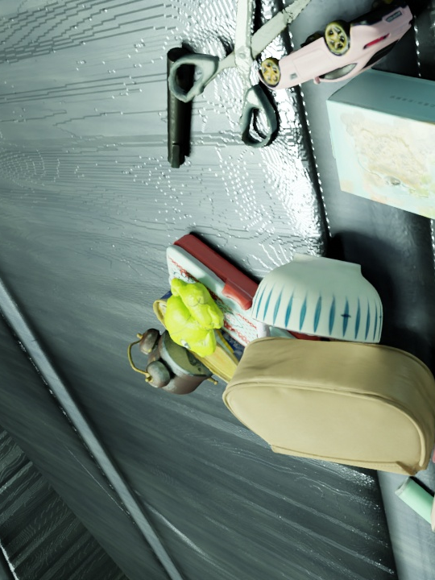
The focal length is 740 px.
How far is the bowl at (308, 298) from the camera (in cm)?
64.9
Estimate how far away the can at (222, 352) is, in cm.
88.8
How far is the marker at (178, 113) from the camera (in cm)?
66.7
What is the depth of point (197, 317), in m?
0.80
